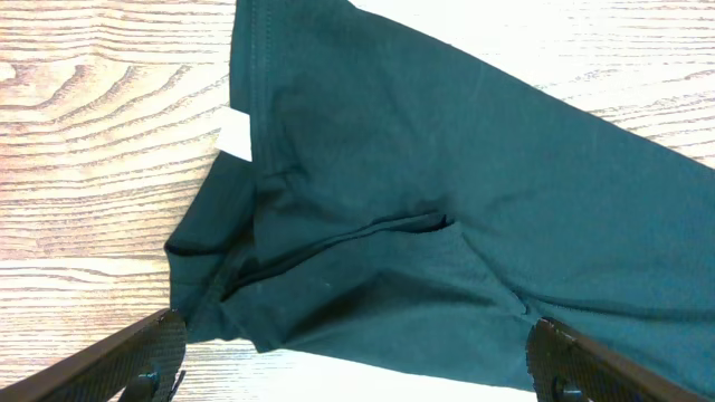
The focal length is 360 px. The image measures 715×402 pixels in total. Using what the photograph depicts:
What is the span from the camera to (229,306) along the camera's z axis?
0.246 m

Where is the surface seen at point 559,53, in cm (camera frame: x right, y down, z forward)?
(13.0, -9.7, 23.3)

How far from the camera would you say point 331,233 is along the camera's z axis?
24.3 cm

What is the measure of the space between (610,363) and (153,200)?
25.0cm

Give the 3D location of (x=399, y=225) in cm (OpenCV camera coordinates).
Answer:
(2.7, 1.5, 24.2)

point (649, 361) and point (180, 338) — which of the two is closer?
point (180, 338)

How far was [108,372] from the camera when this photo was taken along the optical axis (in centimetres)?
6.7

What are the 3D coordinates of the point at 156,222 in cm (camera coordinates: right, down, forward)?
(-13.4, 1.4, 23.9)

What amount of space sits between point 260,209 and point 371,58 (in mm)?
118

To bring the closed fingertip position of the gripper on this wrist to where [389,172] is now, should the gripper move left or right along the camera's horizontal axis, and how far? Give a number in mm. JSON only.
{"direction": "right", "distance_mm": 21}

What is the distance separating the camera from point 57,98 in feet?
0.724

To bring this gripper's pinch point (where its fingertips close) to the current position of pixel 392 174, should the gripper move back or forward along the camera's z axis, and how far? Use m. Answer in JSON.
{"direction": "forward", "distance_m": 0.142}

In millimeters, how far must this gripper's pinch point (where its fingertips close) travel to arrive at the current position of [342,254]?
148

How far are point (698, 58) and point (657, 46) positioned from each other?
3.0 cm

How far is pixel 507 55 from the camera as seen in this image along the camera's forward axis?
232mm

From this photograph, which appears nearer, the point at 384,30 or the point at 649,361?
the point at 384,30

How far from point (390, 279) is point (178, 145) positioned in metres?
0.164

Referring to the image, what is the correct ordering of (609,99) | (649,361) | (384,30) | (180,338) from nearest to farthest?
1. (180,338)
2. (384,30)
3. (609,99)
4. (649,361)

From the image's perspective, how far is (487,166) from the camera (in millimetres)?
239

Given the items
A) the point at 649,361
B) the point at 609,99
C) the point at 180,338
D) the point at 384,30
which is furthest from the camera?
the point at 649,361

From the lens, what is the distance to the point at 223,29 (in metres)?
0.219

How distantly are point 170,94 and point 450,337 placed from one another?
246 millimetres

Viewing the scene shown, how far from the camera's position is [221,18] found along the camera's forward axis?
217mm

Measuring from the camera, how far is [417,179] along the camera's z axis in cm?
23.8

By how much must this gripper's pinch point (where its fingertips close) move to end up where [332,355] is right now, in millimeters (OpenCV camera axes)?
(-18, 77, 165)

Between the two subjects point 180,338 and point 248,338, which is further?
point 248,338

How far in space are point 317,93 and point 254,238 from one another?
0.337 feet
